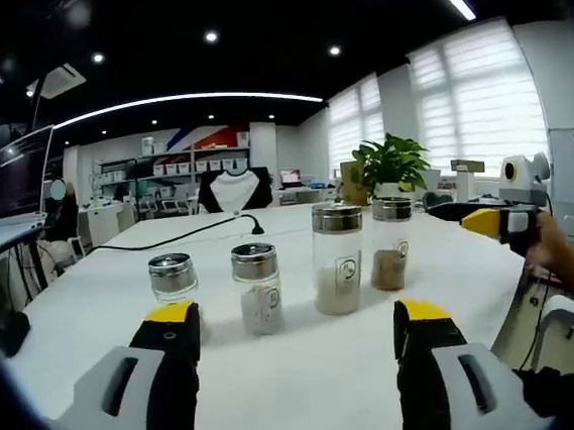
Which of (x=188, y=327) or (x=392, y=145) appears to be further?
(x=392, y=145)

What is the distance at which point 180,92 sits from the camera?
3.382 metres

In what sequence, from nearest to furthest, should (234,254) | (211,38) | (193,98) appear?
(234,254)
(211,38)
(193,98)

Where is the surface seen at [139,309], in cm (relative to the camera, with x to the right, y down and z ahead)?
(-20.2, 12.8, 21.6)

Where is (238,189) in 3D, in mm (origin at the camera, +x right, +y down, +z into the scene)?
(-301, -158, 1288)

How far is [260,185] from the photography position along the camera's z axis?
1.279 m

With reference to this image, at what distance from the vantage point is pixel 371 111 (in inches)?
116.81

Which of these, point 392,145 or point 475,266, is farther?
point 392,145

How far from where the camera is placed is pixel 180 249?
484 millimetres

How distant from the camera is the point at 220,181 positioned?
4.279 ft

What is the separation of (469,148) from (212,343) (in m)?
2.612

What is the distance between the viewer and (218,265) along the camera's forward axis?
1.261 ft

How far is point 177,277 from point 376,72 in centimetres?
367.5

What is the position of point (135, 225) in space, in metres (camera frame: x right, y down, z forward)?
(-0.734, 0.054, 0.838)

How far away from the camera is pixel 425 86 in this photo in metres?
1.896

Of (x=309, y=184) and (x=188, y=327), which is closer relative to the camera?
(x=188, y=327)

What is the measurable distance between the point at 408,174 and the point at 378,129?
250.2 cm

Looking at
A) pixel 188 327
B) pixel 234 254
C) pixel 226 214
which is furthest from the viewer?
pixel 226 214

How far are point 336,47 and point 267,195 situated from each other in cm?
237.2

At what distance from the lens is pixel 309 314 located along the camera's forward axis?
0.227 metres

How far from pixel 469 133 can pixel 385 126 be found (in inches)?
54.03

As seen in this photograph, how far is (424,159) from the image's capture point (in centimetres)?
221.0

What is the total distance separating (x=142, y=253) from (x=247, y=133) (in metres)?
5.104
